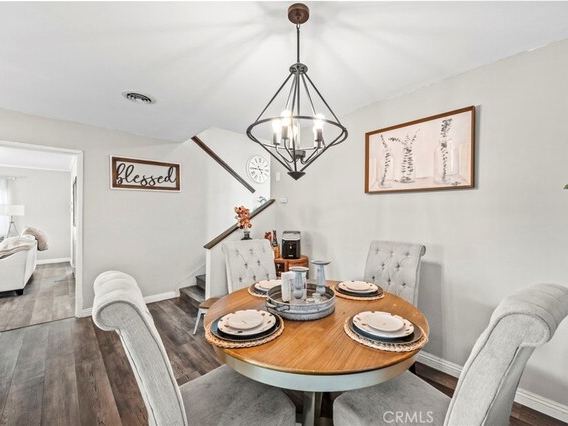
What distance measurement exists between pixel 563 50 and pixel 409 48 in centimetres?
92

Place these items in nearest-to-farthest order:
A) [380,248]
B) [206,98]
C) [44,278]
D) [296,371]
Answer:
[296,371]
[380,248]
[206,98]
[44,278]

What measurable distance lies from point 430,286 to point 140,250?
3.59 meters

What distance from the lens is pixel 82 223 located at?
3304 mm

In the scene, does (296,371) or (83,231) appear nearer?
(296,371)

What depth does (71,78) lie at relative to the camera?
2.20 metres

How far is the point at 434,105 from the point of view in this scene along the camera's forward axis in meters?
2.12

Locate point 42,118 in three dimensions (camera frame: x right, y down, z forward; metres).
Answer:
(-2.70, -1.06, 3.07)

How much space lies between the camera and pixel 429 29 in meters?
1.52

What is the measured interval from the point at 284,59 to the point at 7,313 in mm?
4447

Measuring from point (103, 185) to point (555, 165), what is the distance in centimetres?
444

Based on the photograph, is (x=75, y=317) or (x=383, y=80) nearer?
(x=383, y=80)

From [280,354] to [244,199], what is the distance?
4.27 meters

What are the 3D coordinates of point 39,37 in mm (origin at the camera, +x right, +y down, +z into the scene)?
(-1508, -1087, 1695)

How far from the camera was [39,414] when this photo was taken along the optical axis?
1749 millimetres

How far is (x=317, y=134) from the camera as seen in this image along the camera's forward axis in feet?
5.07

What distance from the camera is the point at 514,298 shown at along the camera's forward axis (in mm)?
758

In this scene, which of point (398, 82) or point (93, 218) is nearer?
point (398, 82)

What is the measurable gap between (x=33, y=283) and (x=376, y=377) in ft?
20.4

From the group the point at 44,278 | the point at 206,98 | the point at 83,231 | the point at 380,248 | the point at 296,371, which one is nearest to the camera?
the point at 296,371

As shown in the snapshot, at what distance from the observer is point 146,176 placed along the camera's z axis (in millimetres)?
3759

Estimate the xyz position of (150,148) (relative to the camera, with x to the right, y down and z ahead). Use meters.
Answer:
(-1.87, -0.91, 3.79)

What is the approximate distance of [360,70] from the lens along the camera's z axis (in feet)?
6.54
